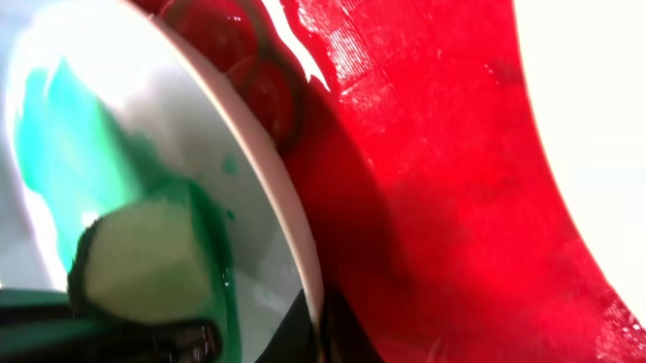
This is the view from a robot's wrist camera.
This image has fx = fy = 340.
At what distance from the camera does the surface at (595, 145) appear? Report lengths in centimeters. Answer in JSON.

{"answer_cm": 6.0}

Which is farther out, the surface at (556, 211) or the surface at (74, 20)? Answer in JSON.

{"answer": "surface at (74, 20)"}

Seen from the camera, which is farther off, the surface at (21, 40) or the surface at (507, 17)? Answer in JSON.

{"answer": "surface at (21, 40)"}

Range to the surface at (423, 256)? Report lengths in centimeters. Answer in JSON.

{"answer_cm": 8.1}

Tell me how far into the scene the surface at (59, 186) sits, measured from the camera. Report lengths in centimeters. Answer in JSON.

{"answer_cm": 14.2}

what's the real distance the surface at (59, 186) to the surface at (423, 256)
Report lengths in centimeters. Answer in JSON.

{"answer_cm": 15.1}

